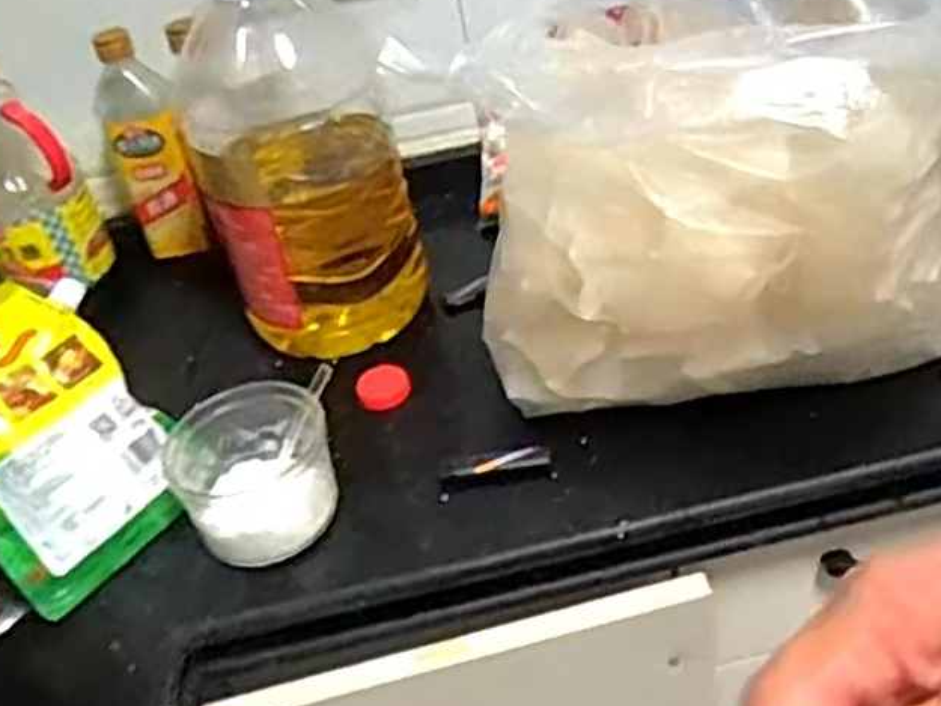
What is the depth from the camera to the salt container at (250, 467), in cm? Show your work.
Edges: (254, 381), (253, 569)
Actual size across the view ≈ 12.9 cm
Apparent size = √((254 − 253)² + (569 − 381)²) = 188 px
Focal length ≈ 1010 px
Depth = focal length × actual size / apparent size = 1010 × 12.9 / 188 = 69.3 cm
